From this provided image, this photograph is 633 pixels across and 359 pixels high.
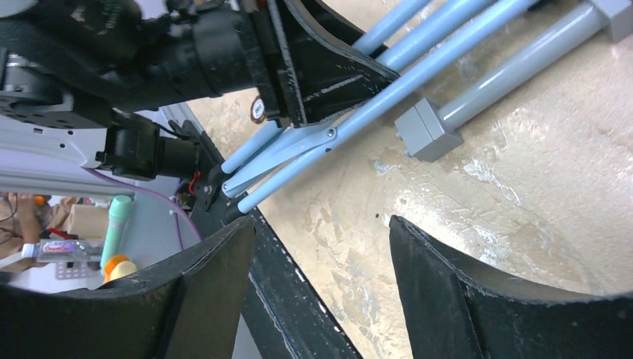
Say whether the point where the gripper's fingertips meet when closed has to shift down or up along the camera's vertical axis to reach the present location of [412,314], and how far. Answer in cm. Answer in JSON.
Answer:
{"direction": "down", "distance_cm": 1.8}

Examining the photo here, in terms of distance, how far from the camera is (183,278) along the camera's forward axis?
0.260 feet

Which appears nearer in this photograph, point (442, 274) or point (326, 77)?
point (442, 274)

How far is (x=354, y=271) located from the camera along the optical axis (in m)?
0.293

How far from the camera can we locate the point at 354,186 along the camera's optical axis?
0.304 meters

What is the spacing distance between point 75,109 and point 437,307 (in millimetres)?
251

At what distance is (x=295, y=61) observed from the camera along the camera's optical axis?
205 mm

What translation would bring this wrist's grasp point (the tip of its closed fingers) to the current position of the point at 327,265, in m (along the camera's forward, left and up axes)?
(0.169, -0.007, -0.053)

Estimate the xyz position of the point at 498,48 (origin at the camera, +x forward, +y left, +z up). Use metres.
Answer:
(0.225, -0.123, 0.095)

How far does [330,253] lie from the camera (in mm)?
317

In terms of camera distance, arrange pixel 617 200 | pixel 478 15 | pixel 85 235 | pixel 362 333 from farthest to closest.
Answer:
pixel 85 235 → pixel 362 333 → pixel 478 15 → pixel 617 200

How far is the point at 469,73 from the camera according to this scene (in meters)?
0.238

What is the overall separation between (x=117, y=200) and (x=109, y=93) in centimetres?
64.2

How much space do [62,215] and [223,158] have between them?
4.313ft

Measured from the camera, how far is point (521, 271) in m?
0.200

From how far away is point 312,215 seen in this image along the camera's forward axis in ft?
1.117

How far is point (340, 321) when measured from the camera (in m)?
0.297

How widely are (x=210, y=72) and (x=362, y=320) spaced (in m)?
0.229

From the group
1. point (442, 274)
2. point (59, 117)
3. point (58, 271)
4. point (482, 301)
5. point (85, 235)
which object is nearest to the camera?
point (482, 301)

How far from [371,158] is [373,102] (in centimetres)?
7.5

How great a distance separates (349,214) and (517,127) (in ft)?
0.503

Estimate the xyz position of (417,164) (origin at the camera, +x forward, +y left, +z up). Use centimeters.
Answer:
(26.0, -7.6, 1.5)

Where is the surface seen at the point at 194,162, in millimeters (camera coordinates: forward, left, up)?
(518, 205, 34)

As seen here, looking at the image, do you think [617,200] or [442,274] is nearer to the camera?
[442,274]

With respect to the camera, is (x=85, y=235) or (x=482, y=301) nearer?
(x=482, y=301)

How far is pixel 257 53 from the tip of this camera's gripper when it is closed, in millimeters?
118

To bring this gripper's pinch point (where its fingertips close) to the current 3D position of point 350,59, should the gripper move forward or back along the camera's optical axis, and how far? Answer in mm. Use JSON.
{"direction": "forward", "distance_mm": 59}
